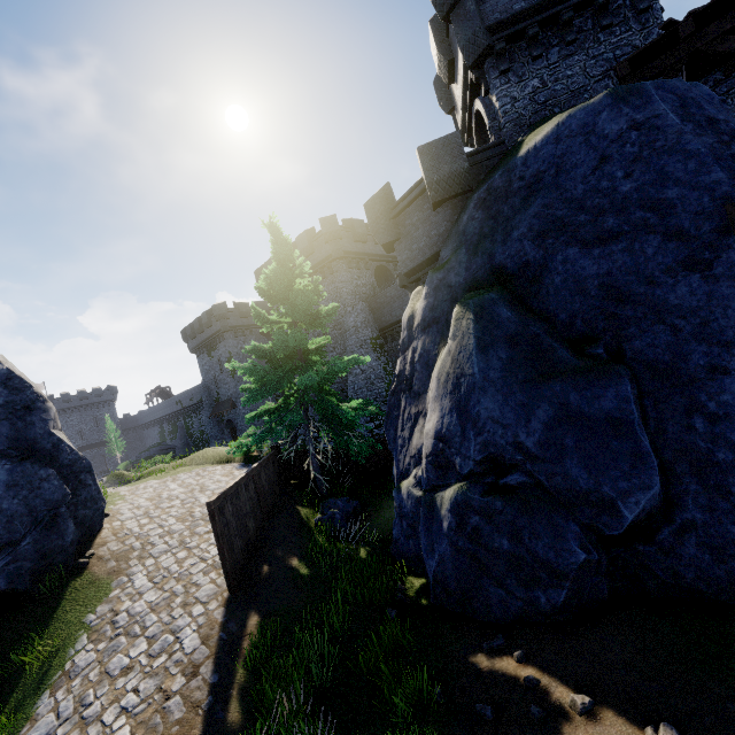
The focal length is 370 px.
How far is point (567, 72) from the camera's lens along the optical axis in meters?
11.4

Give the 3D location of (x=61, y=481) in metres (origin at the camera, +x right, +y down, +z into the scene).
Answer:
(-7.54, 2.82, 9.05)

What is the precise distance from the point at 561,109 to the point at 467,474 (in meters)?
11.8

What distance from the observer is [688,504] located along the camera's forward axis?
5.84 meters

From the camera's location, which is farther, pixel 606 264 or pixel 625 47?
pixel 625 47

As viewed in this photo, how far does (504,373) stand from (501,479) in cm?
204

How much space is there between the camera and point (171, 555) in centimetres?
936

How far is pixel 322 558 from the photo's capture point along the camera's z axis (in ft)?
30.9

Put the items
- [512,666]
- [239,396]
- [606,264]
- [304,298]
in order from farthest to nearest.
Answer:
[239,396]
[304,298]
[606,264]
[512,666]

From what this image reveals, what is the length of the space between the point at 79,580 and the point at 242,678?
549cm

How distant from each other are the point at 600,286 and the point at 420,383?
190 inches

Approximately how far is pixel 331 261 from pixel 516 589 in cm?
2614

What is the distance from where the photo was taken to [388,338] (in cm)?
2962

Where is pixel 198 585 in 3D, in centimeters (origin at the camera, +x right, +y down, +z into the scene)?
(-370, 475, 802)

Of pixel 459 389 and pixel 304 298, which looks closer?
pixel 459 389

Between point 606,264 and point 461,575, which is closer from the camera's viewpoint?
point 461,575

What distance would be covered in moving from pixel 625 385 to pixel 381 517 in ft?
28.3

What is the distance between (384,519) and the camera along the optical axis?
1243cm

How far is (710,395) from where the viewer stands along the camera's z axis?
608 cm

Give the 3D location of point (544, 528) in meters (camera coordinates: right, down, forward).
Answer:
(2.99, 2.72, 6.19)

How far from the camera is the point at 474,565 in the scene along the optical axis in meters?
6.77

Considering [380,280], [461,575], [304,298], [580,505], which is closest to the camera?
[580,505]

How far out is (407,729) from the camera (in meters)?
4.97
